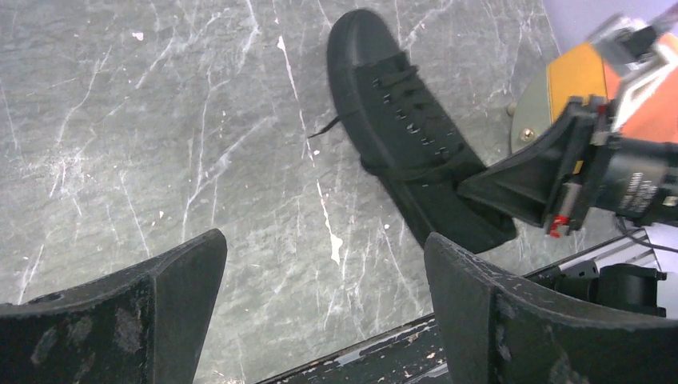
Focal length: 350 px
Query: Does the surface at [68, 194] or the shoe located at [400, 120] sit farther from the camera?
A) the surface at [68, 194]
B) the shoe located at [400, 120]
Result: A)
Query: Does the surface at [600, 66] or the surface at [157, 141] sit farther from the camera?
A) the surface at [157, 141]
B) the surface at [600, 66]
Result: B)
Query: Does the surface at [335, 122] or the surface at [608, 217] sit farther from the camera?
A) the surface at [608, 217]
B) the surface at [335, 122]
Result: A)
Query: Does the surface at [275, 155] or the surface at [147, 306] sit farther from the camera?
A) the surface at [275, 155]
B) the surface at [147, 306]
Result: A)
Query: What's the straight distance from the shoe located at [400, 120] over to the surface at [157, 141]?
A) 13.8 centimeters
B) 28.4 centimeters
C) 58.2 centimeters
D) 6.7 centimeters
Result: B)
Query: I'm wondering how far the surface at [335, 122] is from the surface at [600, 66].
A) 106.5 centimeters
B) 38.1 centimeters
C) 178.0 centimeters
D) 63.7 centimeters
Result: B)
